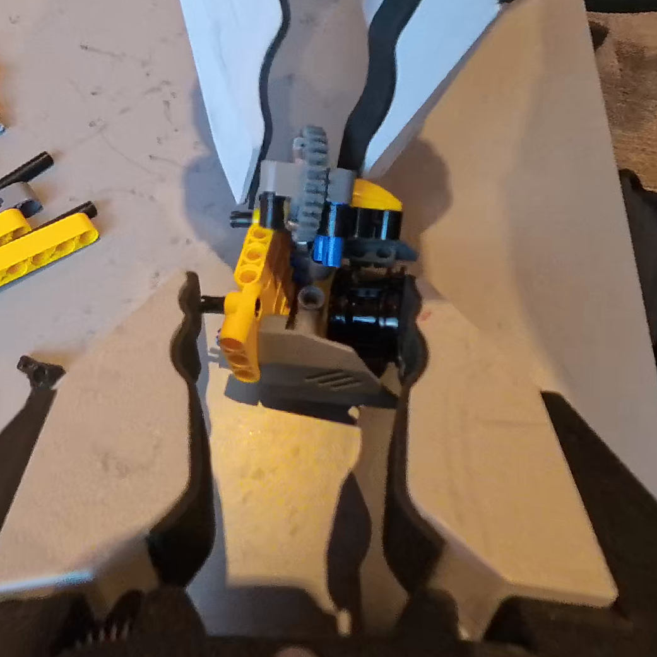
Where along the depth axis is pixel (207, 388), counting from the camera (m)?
0.158 m

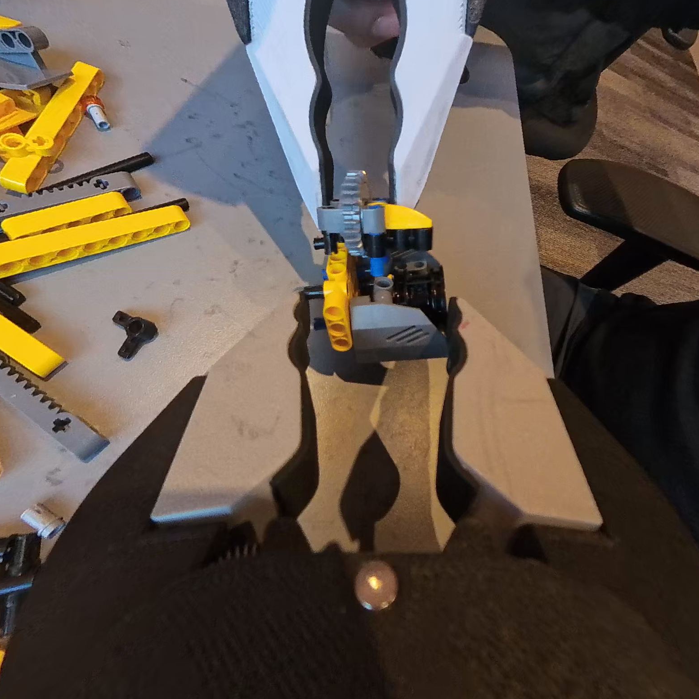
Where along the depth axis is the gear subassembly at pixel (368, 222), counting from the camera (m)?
0.121 m

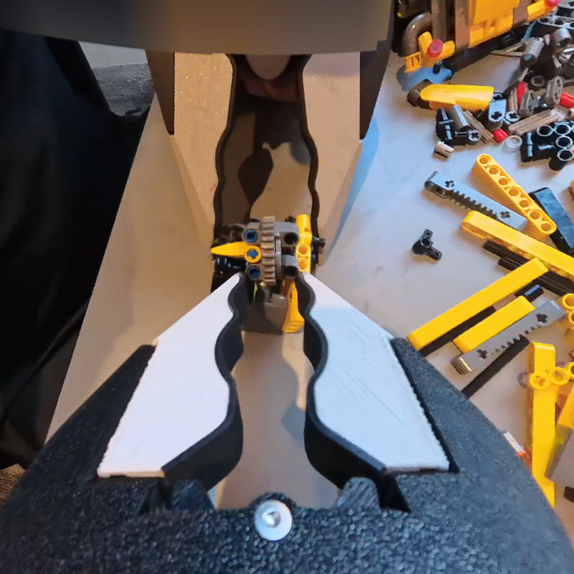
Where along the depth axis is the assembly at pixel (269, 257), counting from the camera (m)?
0.138 m

